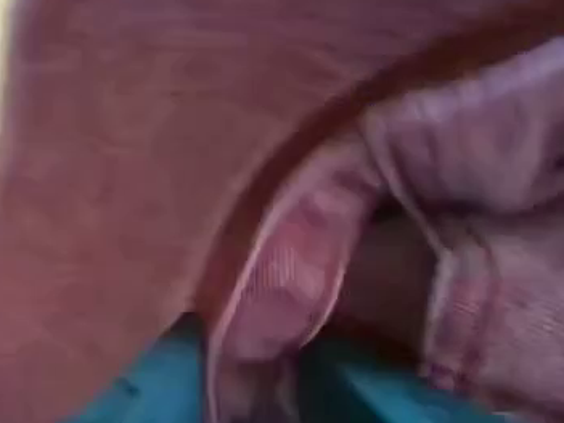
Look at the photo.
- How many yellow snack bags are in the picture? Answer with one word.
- Zero
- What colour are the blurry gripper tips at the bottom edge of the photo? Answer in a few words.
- Teal blue
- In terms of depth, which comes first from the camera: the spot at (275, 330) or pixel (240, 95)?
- The spot at (275, 330).
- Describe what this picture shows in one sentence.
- A blurry close-up of folded pinkish fabric with visible seams lying on a reddish-brown surface, with blue gripper tips at the bottom edge.
